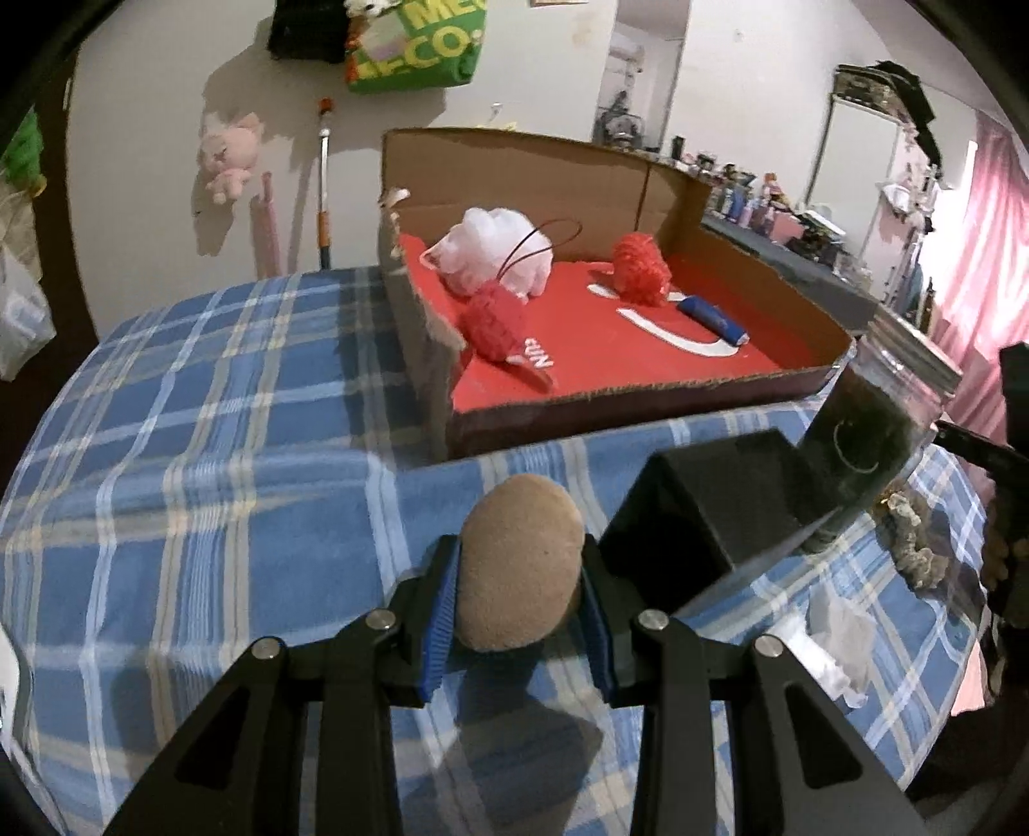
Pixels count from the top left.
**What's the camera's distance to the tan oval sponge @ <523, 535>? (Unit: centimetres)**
10.5 cm

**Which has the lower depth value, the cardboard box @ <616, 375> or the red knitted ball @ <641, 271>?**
the cardboard box

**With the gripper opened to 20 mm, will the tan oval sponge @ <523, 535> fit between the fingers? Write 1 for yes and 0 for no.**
0

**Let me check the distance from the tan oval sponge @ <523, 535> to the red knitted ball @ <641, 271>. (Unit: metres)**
0.312 m

